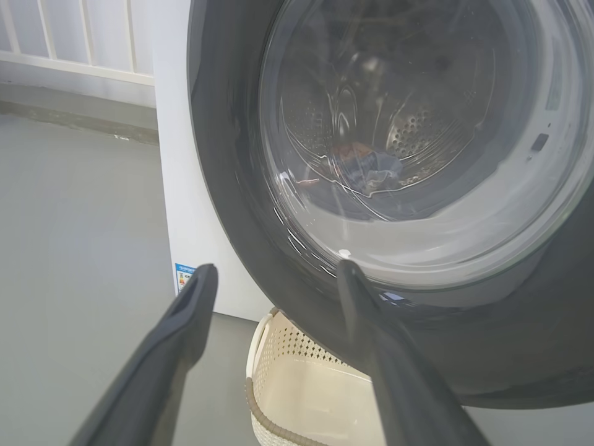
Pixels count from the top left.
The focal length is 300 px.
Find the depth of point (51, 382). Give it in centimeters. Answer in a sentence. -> Looking through the camera, point (51, 382) is about 45 cm away.
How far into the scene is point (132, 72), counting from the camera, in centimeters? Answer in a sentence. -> Point (132, 72) sits 102 cm from the camera.
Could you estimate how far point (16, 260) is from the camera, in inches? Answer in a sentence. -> From where the picture was taken, point (16, 260) is about 25 in away.
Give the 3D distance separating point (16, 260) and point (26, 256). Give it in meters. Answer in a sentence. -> The straight-line distance between point (16, 260) and point (26, 256) is 0.02 m.
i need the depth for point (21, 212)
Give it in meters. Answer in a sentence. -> Point (21, 212) is at a depth of 0.74 m.
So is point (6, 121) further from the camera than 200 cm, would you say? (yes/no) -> No
